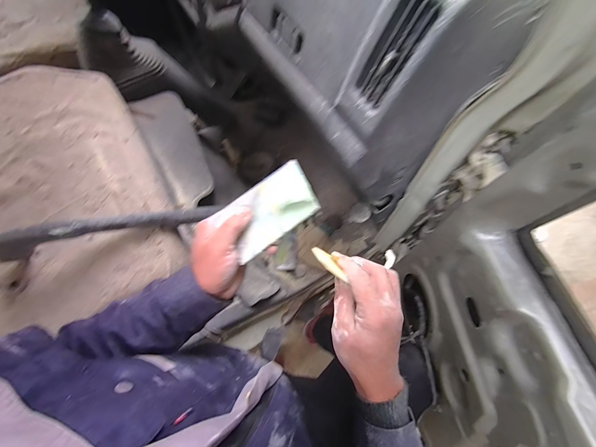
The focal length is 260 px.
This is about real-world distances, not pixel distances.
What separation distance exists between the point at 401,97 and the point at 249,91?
0.959m

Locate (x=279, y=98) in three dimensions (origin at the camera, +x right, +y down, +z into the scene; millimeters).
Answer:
(-73, -506, 1069)

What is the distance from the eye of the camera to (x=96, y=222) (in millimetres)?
411

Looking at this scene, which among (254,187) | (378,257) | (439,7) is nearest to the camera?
(439,7)

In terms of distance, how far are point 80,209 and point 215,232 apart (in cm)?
35.0

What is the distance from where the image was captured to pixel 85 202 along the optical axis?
1.644 ft

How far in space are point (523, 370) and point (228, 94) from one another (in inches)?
47.41

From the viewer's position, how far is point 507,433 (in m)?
0.359

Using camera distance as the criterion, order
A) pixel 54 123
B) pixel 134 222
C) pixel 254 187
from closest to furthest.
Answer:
pixel 254 187
pixel 134 222
pixel 54 123

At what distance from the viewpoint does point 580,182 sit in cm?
26.8

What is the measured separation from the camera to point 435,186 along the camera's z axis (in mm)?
529

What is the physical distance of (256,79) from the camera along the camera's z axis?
1082 mm

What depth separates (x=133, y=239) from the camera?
18.62 inches

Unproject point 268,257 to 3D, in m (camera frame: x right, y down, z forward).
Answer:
(-0.099, 0.114, 0.883)

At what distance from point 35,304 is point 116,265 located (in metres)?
0.148

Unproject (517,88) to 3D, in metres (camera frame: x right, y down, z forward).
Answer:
(0.259, -0.159, 0.312)

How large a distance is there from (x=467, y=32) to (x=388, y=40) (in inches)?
2.99

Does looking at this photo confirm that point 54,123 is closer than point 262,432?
No

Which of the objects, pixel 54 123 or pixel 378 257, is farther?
pixel 378 257

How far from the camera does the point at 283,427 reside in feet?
1.005

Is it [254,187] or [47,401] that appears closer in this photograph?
[47,401]

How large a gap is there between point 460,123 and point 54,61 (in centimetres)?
103.8

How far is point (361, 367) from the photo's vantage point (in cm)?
30.0
